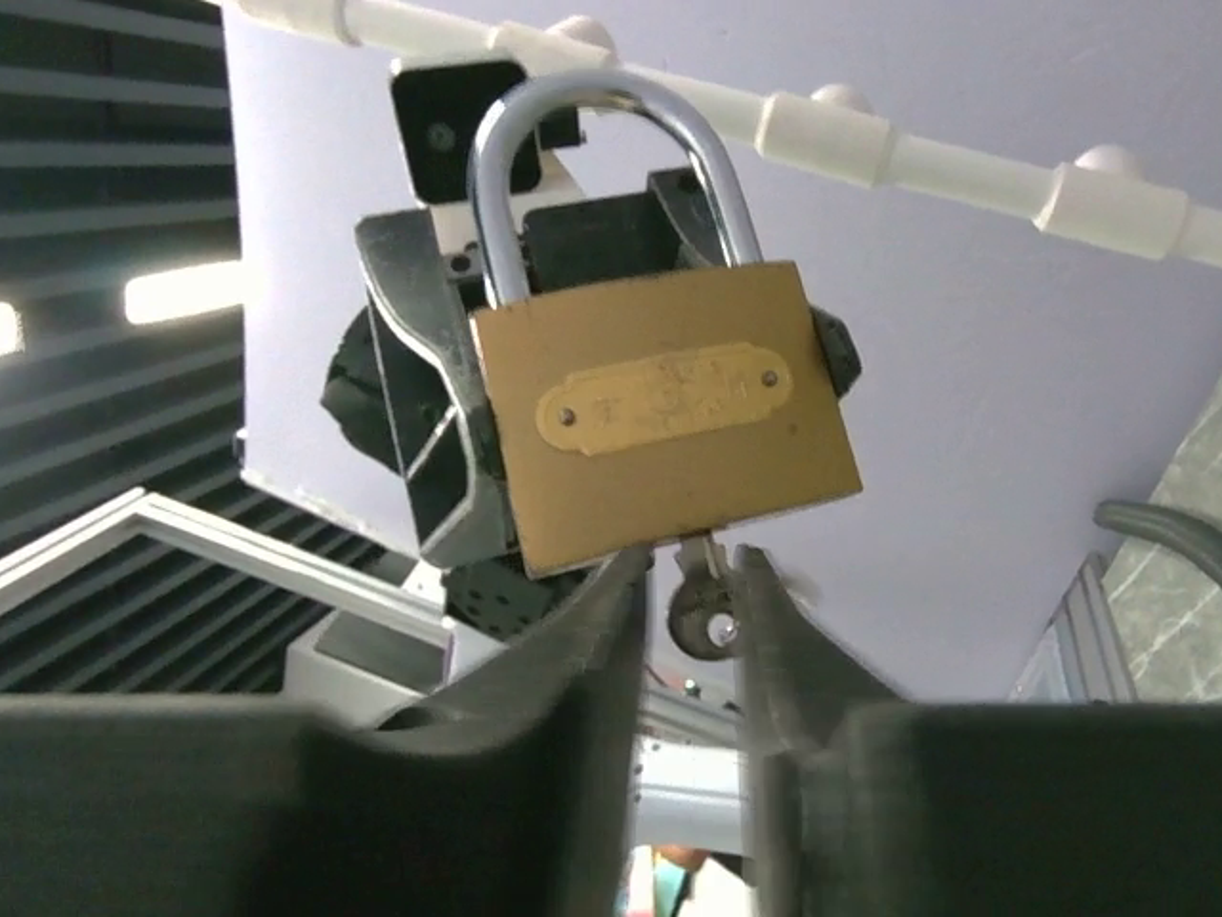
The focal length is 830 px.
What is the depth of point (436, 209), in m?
0.26
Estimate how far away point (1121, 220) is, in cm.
39.7
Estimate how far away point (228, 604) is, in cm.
384.8
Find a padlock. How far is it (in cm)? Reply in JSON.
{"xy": [657, 373], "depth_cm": 15.3}
